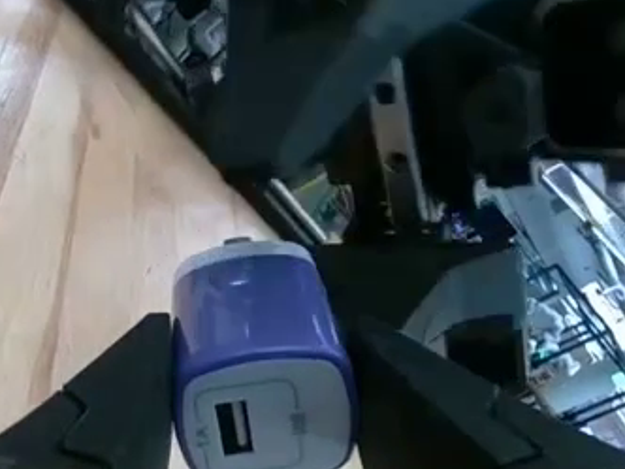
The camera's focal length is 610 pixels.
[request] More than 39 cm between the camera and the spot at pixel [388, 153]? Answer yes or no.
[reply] No.
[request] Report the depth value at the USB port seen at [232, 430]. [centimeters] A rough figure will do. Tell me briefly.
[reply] Around 9 cm.
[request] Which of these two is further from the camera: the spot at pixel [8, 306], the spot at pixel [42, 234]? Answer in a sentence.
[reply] I'd go with the spot at pixel [42, 234].
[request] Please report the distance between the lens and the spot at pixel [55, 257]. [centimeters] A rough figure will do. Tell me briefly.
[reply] About 29 cm from the camera.
